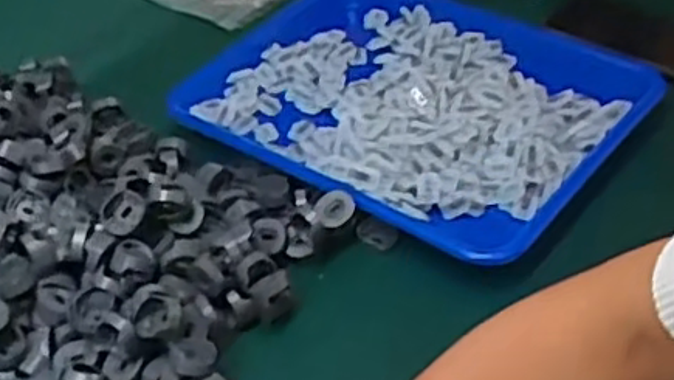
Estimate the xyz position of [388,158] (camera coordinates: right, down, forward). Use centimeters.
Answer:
(3.6, -2.2, 65.5)

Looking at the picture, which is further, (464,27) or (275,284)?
(464,27)

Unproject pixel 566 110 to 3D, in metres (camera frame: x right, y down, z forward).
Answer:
(0.173, -0.059, 0.705)

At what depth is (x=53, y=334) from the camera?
0.589 meters

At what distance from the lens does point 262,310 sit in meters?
0.598

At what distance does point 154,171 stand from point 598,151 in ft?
1.042

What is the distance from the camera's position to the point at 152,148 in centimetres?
70.1

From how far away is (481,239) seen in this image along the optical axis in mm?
618

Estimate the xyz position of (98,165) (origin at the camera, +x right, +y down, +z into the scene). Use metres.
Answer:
(-0.175, -0.018, 0.690)

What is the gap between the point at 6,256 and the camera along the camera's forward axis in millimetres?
602

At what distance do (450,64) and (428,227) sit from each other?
189 mm

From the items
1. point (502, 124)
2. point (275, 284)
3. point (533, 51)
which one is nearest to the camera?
point (275, 284)

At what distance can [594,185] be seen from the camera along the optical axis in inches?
25.17

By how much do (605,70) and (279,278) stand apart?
0.318 meters

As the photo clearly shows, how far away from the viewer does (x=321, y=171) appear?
683 mm

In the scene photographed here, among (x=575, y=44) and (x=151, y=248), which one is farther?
(x=575, y=44)

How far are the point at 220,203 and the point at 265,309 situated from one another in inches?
3.96

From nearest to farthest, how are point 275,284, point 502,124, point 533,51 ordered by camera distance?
point 275,284 → point 502,124 → point 533,51

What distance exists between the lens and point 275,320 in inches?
23.77

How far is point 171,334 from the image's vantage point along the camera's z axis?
1.807ft

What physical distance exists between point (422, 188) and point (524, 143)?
0.267ft

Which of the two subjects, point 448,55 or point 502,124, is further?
point 448,55

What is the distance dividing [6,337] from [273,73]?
12.48 inches
